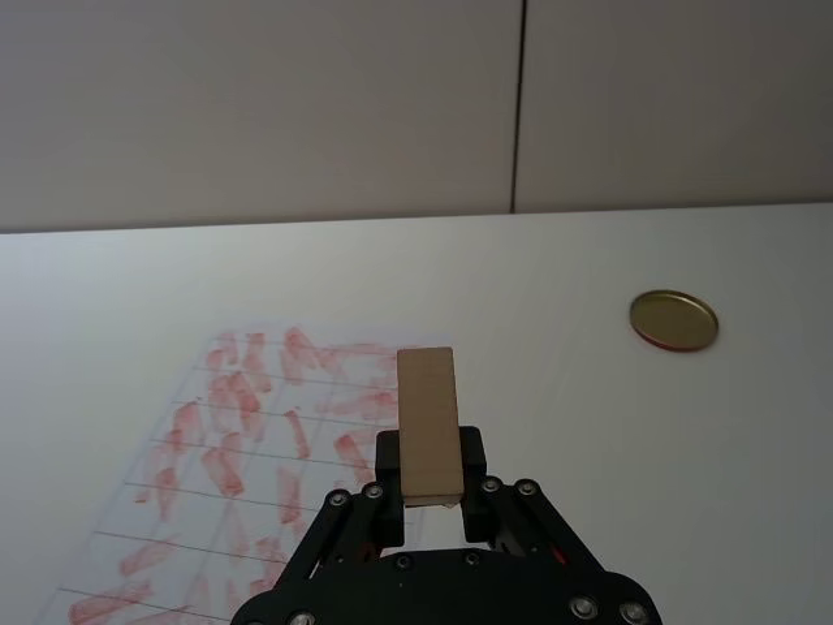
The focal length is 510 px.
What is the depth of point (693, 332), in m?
0.39
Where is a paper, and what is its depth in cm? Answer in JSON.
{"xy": [260, 430], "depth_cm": 35.5}
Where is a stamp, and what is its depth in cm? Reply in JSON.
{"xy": [430, 425], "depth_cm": 15.9}
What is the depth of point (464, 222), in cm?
52.2
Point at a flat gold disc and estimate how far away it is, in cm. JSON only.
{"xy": [673, 319], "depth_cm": 39.7}
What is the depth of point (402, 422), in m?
0.16
